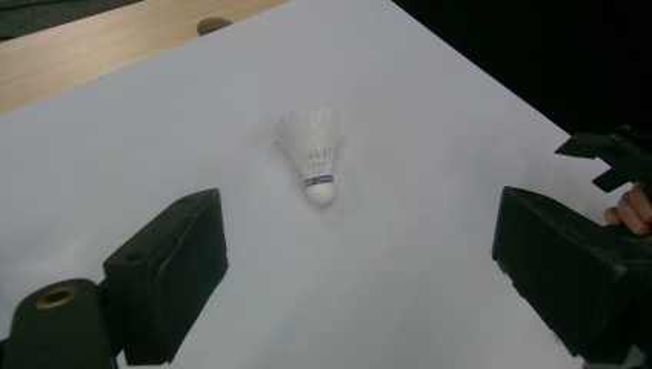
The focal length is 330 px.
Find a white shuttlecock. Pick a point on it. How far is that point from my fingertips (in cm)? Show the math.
Where the fingertips would meet: at (355, 206), depth ≈ 11.4 cm
White shuttlecock: at (308, 126), depth ≈ 28.6 cm
Ahead = object depth − fingertip depth = 28.6 − 11.4 = 17.2 cm
Right of the fingertips ≈ -2.5 cm
Down from the fingertips ≈ -5.7 cm
Straight-line distance = √(ahead² + right² + down²) = √(17.2² + (-2.5)² + (-5.7)²) = 18.3 cm
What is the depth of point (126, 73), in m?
0.316
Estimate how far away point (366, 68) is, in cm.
41.2
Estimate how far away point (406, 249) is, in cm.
30.9
